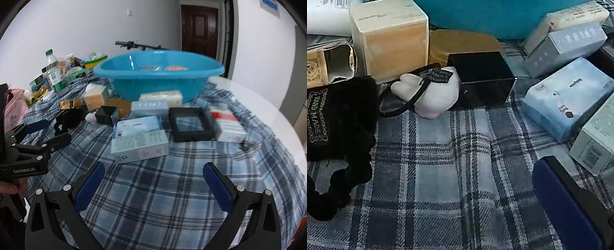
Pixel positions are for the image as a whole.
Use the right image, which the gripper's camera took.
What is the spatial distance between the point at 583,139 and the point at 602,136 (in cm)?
1.2

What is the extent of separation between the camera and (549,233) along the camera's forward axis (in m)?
0.15

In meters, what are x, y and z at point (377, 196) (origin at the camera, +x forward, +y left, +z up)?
(0.157, 0.046, -0.042)

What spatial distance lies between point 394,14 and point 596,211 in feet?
0.58

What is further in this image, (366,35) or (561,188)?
(366,35)

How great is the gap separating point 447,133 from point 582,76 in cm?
11.5

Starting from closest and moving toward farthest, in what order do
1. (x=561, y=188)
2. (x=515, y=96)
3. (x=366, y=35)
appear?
(x=561, y=188), (x=366, y=35), (x=515, y=96)

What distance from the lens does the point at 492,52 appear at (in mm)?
204

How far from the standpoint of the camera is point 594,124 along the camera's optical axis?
17.1 centimetres

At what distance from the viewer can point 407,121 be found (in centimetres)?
19.0

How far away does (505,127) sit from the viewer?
0.20 meters

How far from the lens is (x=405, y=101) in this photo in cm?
19.9

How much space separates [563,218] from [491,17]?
0.589 ft

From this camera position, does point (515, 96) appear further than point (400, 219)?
Yes

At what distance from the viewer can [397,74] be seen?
0.21 metres

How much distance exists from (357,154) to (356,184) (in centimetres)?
1.7

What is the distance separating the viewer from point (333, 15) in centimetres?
21.8

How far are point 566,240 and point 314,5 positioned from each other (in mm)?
246

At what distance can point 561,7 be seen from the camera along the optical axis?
0.21 metres

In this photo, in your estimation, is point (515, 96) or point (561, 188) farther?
point (515, 96)

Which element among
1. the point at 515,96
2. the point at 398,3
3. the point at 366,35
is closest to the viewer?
the point at 366,35

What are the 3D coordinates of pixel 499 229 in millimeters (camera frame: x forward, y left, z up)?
(153, -23, -59)

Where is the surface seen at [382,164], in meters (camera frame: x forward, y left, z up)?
(0.171, 0.047, -0.025)
